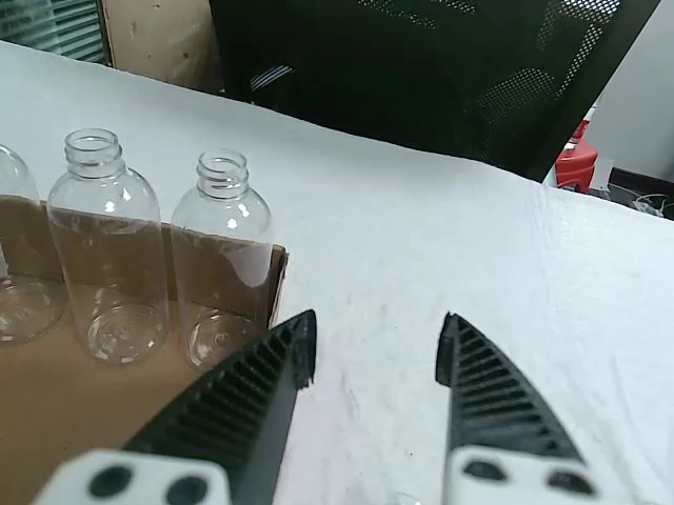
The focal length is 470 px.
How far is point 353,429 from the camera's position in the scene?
0.740 ft

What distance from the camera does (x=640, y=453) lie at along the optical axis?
0.789 ft

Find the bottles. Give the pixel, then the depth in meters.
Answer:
[108,242], 0.195 meters

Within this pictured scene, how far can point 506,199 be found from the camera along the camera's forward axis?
1.332ft

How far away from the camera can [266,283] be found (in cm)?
22.6

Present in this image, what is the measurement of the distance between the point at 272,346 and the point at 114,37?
114.0cm

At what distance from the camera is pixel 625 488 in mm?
225

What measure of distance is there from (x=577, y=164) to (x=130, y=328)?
1272 millimetres

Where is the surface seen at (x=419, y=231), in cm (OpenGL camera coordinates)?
(5.3, 1.6, -35.2)

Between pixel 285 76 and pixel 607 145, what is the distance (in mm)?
1670

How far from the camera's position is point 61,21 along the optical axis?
898 mm

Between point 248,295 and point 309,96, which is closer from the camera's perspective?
point 248,295

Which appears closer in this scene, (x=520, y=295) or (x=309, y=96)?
(x=520, y=295)

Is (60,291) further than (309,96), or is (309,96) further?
(309,96)

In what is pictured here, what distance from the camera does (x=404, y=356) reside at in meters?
0.263

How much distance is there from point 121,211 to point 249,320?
8.7 centimetres

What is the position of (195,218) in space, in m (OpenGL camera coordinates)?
(-0.061, 0.014, -0.190)

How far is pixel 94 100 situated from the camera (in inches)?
16.79
